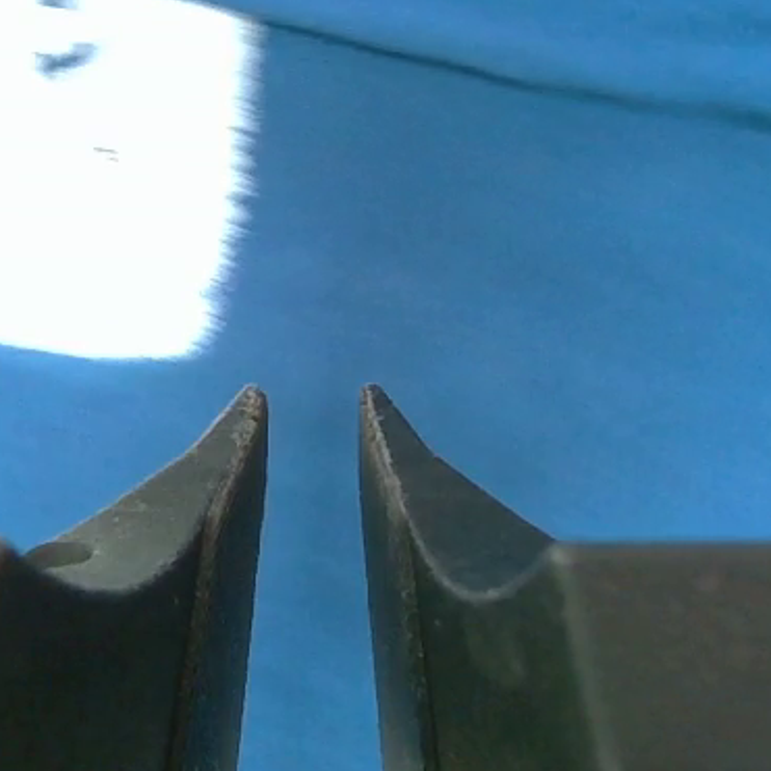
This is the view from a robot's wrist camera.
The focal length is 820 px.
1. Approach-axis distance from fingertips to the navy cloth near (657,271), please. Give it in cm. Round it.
4cm.
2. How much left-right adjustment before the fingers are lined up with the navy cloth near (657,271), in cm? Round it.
Right 7cm.
